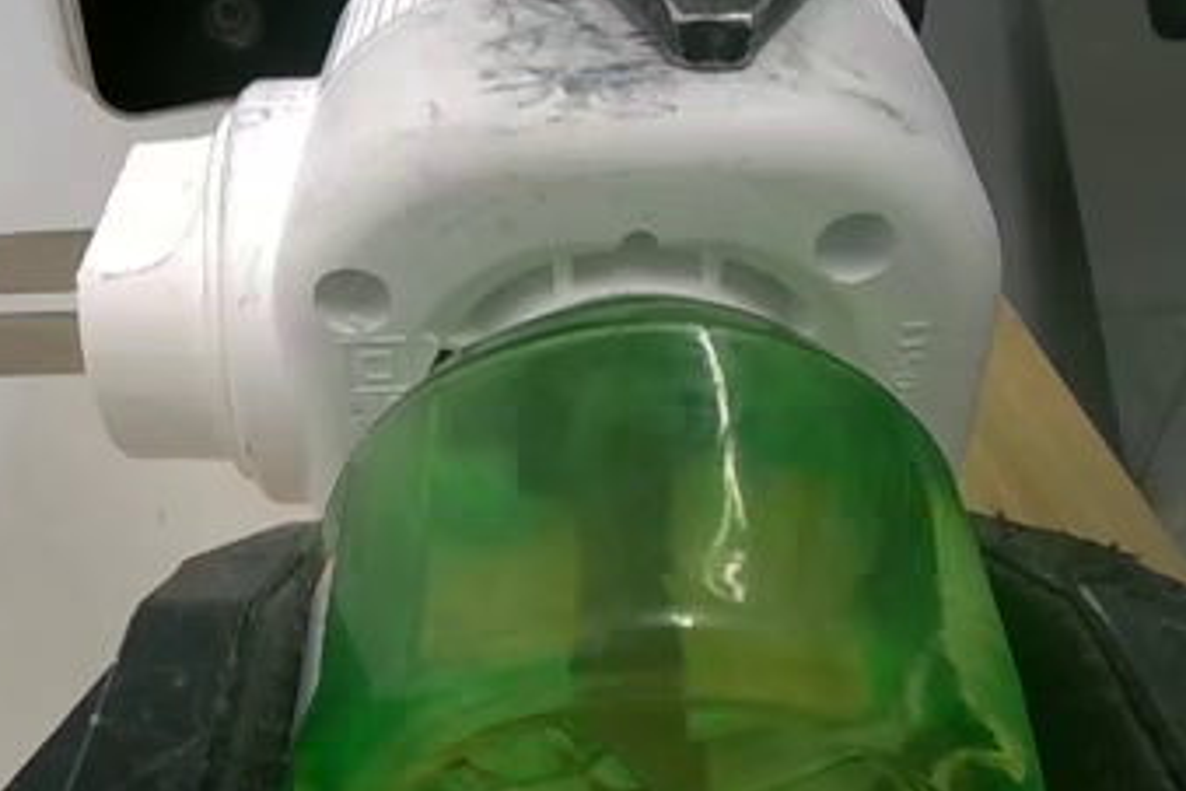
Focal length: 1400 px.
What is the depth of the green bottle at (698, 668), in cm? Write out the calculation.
Physical size ≈ 3.8 cm
Opposite edges: (313, 668), (1012, 668)
Apparent size = 1012 − 313 = 699 px
Distance from the camera = focal length × physical size / apparent size = 1400 × 3.8 / 699 = 7.6 cm
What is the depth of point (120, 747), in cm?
6.9
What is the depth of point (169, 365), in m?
0.109
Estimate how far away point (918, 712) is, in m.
0.069
